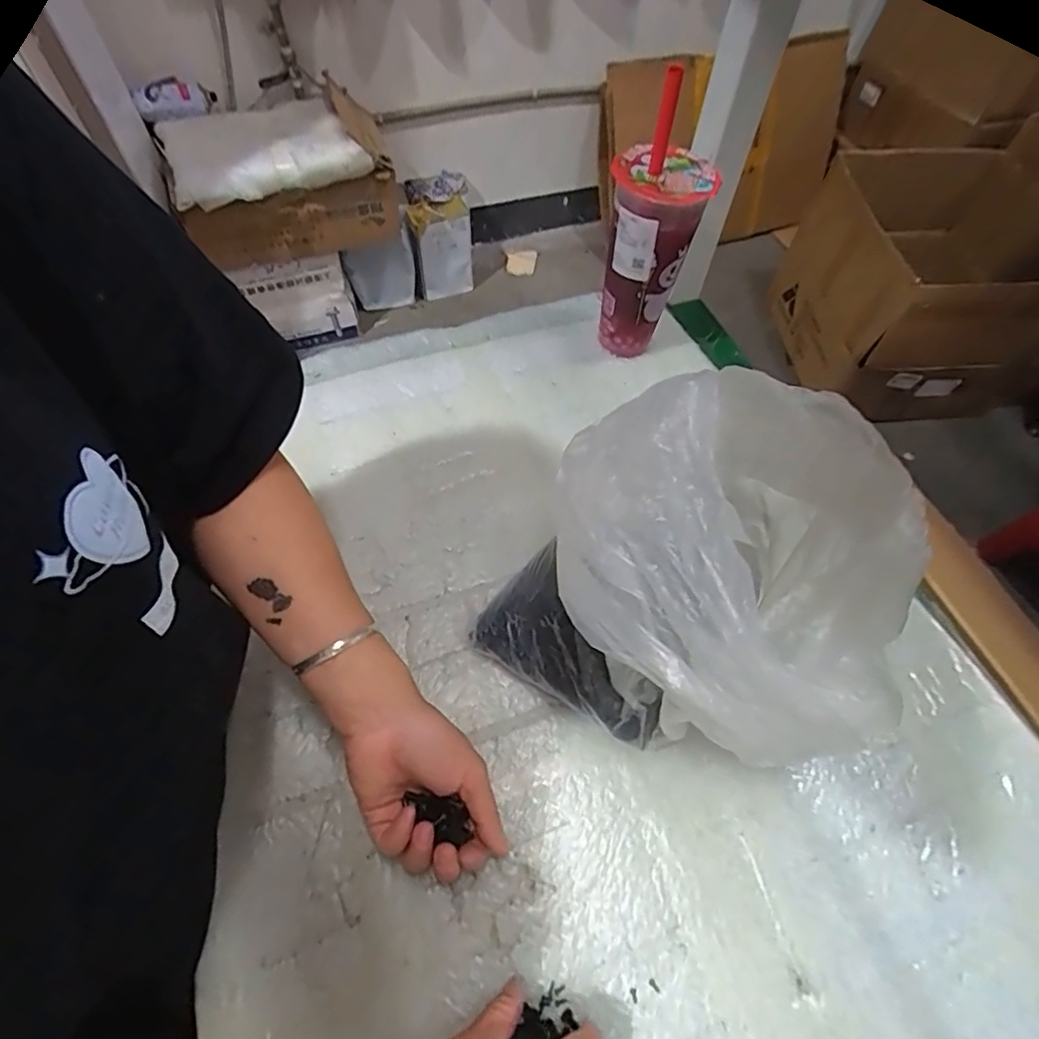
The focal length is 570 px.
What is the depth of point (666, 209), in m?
0.480
